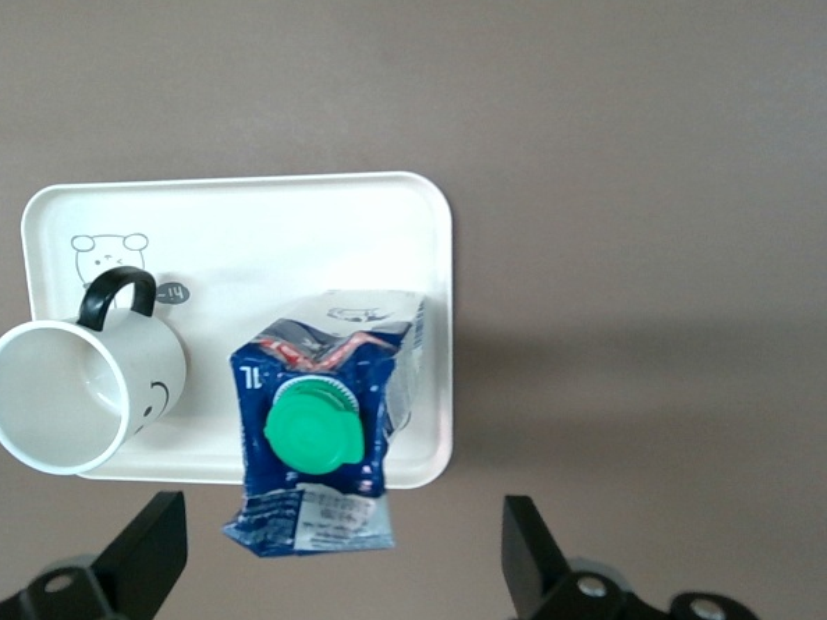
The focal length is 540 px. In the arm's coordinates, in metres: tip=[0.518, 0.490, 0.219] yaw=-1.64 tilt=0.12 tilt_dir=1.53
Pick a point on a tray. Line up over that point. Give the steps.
Tray: at (234, 248)
Going straight down, the gripper lands at: (360, 480)
Offset right in the picture ≈ -0.121 m
Offset up in the picture ≈ 0.080 m
Picture right, in the arm's axes = (cos(yaw), sin(yaw)) = (cos(-1.64), sin(-1.64)) = (-0.069, -0.998)
Picture up, in the arm's axes = (-sin(yaw), cos(yaw)) = (0.998, -0.069)
Move = offset right * picture right + offset up * picture up = -0.121 * (-0.069, -0.998) + 0.080 * (0.998, -0.069) = (0.088, 0.115) m
Goal = tip + move = (0.518, 0.490) + (0.088, 0.115) = (0.606, 0.605) m
Distance to move = sqrt(0.088^2 + 0.115^2) = 0.145 m
Lined up before moving (within 0.02 m)? 0.145 >= 0.02, so no
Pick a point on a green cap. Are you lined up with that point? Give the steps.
Green cap: at (315, 429)
Going straight down, the gripper lands at: (360, 480)
Offset right in the picture ≈ -0.013 m
Offset up in the picture ≈ 0.020 m
Picture right, in the arm's axes = (cos(yaw), sin(yaw)) = (cos(-1.64), sin(-1.64)) = (-0.069, -0.998)
Picture up, in the arm's axes = (-sin(yaw), cos(yaw)) = (0.998, -0.069)
Move = offset right * picture right + offset up * picture up = -0.013 * (-0.069, -0.998) + 0.020 * (0.998, -0.069) = (0.021, 0.012) m
Goal = tip + move = (0.518, 0.490) + (0.021, 0.012) = (0.539, 0.502) m
Distance to move = sqrt(0.021^2 + 0.012^2) = 0.024 m
Lined up (within 0.02 m)? 0.024 >= 0.02, so no
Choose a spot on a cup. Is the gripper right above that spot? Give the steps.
Cup: at (70, 388)
Going straight down, the gripper lands at: (360, 480)
Offset right in the picture ≈ -0.237 m
Offset up in the picture ≈ -0.017 m, after correcting for the viewing angle (in raw pixels, the point is above the landing spot)
Picture right, in the arm's axes = (cos(yaw), sin(yaw)) = (cos(-1.64), sin(-1.64)) = (-0.069, -0.998)
Picture up, in the arm's axes = (-sin(yaw), cos(yaw)) = (0.998, -0.069)
Move = offset right * picture right + offset up * picture up = -0.237 * (-0.069, -0.998) + (-0.017) * (0.998, -0.069) = (-0.001, 0.238) m
Goal = tip + move = (0.518, 0.490) + (-0.001, 0.238) = (0.517, 0.728) m
Distance to move = sqrt((-0.001)^2 + 0.238^2) = 0.238 m
Lined up (within 0.02 m)? 0.238 >= 0.02, so no
